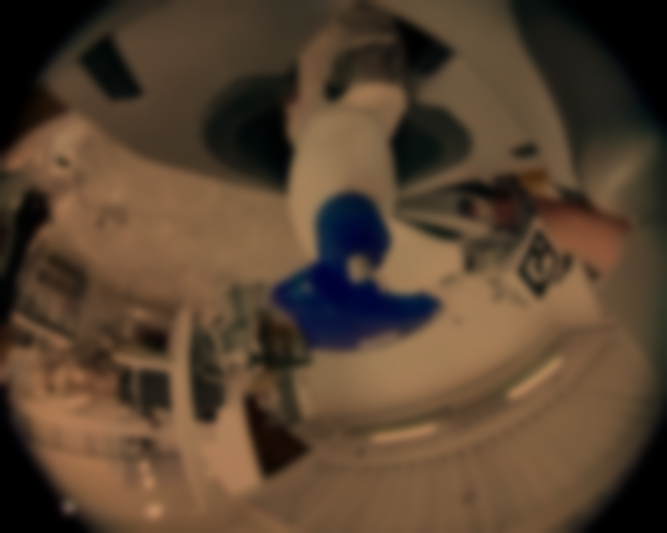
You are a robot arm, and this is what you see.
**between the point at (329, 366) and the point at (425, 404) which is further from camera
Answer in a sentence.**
Ranking the point at (329, 366) and the point at (425, 404) by depth, the farther comes out as the point at (329, 366).

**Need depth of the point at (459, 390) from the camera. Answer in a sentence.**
The camera is separated from the point at (459, 390) by 2.31 m.

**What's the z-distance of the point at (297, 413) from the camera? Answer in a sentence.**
The point at (297, 413) is at a depth of 2.50 m.

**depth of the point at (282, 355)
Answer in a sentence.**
The image puts the point at (282, 355) at a depth of 2.71 m.

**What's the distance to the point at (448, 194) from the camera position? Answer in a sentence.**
The estimated depth of the point at (448, 194) from the camera is 0.13 m.

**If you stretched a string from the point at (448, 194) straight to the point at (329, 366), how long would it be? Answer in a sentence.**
Measured point to point, the point at (448, 194) and the point at (329, 366) are 4.94 m apart.

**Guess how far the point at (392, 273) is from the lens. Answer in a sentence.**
The distance between the lens and the point at (392, 273) is 1.11 m.

